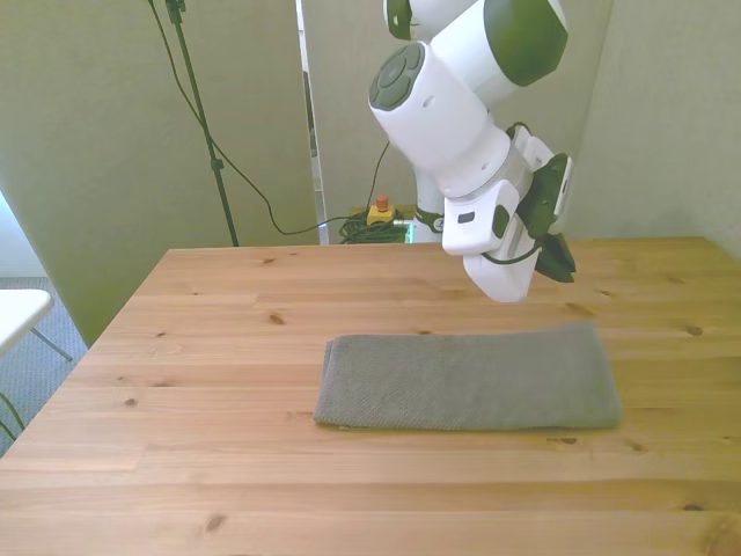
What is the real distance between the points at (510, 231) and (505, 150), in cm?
8.1
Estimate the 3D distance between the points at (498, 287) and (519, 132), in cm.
19.1
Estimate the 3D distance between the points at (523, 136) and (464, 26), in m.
0.15
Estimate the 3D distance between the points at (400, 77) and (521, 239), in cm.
21.5
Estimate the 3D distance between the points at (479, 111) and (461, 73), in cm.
5.8
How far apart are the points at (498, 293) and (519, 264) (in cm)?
3.8
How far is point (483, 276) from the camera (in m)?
0.48
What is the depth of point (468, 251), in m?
0.47
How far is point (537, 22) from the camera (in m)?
0.41
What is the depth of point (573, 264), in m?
0.58
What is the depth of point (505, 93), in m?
0.47
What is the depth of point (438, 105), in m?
0.40
